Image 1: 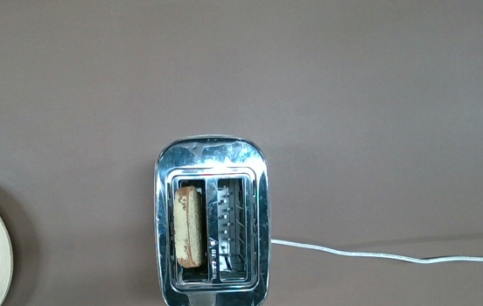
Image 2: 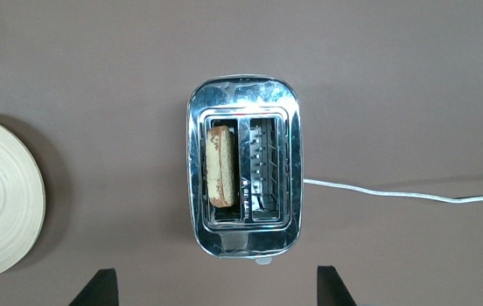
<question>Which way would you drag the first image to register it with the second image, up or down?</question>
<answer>up</answer>
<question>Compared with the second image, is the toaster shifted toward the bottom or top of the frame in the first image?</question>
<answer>bottom</answer>
